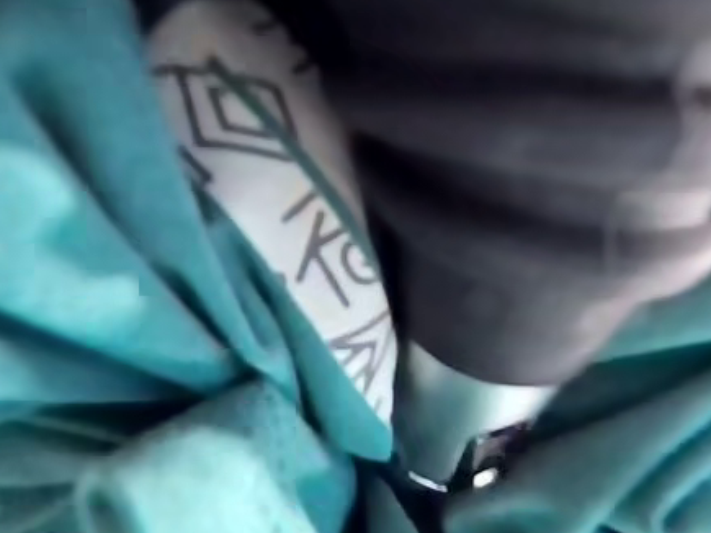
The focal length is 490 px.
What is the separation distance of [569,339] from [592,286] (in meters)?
0.010

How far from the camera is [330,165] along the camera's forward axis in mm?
62

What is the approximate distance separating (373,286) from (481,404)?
0.027 metres

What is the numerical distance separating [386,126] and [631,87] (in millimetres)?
25

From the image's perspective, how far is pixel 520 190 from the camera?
61 millimetres

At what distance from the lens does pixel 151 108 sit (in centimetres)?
4.9

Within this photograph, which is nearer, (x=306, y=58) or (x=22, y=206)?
(x=22, y=206)

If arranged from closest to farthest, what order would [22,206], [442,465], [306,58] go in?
[22,206]
[306,58]
[442,465]

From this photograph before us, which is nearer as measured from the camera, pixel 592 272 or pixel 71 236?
pixel 71 236

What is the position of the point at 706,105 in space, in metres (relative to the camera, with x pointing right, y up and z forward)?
(0.035, 0.016, 0.054)

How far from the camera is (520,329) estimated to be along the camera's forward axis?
0.071 metres

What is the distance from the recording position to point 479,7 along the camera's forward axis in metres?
0.054

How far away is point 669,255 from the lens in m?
0.062

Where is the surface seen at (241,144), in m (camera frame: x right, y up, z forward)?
(-0.014, 0.014, 0.057)

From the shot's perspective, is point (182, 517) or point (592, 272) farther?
point (592, 272)

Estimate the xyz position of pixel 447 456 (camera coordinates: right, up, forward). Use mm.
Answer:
(15, -32, 82)

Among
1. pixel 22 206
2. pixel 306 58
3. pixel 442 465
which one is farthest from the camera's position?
pixel 442 465

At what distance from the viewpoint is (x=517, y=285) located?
67mm

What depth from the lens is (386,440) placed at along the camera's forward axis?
69mm

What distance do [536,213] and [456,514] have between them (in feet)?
0.175

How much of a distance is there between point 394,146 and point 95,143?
0.034 m

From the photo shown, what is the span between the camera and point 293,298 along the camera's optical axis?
0.059 meters

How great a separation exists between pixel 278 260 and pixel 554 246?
0.034 m
